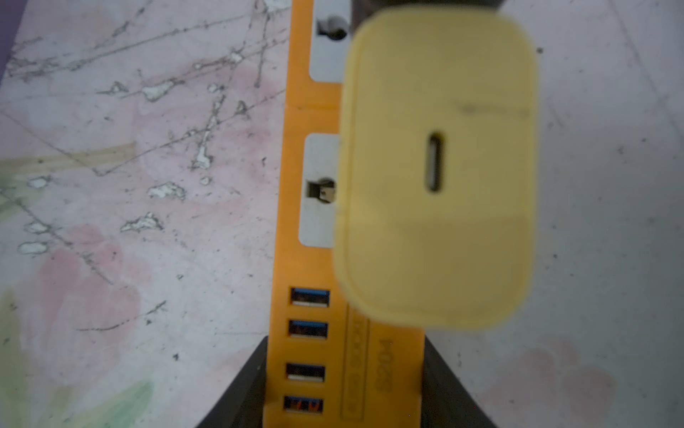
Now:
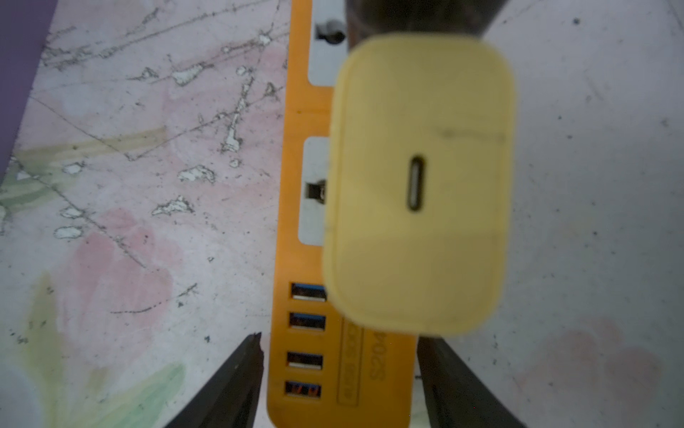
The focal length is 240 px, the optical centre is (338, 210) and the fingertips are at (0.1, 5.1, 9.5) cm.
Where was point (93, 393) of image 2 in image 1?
[58, 412]
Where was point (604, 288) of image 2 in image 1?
[562, 308]
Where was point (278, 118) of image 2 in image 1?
[249, 137]
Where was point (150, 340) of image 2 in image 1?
[117, 358]
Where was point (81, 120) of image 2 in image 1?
[47, 133]
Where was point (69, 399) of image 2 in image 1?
[33, 418]
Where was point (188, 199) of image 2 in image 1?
[158, 216]
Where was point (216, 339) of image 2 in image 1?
[184, 356]
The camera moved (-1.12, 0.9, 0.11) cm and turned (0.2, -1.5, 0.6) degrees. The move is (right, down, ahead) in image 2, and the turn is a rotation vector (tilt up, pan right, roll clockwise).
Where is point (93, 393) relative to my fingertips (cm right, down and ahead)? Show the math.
Match in image 1: (58, 412)
Lens distortion: small
Corrected for the turn = (58, 412) rotated by (-0.2, 1.5, -0.6) degrees = (74, 410)
Disparity in x = 74 - 93 = -19 px
Pixels from centre = 74 - 338 = -264 px
Depth = (focal length × move right - pixels from centre × move ahead) / disparity = (240 × (-1.12) - (-264) × 0.11) / (-19) = (-268.8 - (-29.04)) / (-19) = -239.76 / (-19) = 12.6 cm
Right of the camera ≈ -12.9 cm
Down from the camera ≈ 9.0 cm
From the fingertips = (right, down, depth) - fingertips = (-12.9, 9.0, 12.6) - (0.1, 5.1, 9.5) = (-13.0, 3.9, 3.1) cm
Between the fingers? no
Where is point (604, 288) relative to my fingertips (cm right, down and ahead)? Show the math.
Match in image 1: (562, 308)
Lens distortion: small
Corrected for the turn = (562, 308) rotated by (-0.2, 1.5, -0.6) degrees = (575, 309)
Disparity in x = 575 - 604 = -29 px
Pixels from centre = 575 - 338 = 237 px
Depth = (focal length × move right - pixels from centre × move ahead) / disparity = (240 × (-1.12) - 237 × 0.11) / (-29) = (-268.8 - 26.07) / (-29) = -294.87 / (-29) = 10.2 cm
Right of the camera ≈ 11.3 cm
Down from the camera ≈ 3.1 cm
From the fingertips = (right, down, depth) - fingertips = (11.3, 3.1, 10.2) - (0.1, 5.1, 9.5) = (11.2, -2.0, 0.7) cm
Between the fingers? no
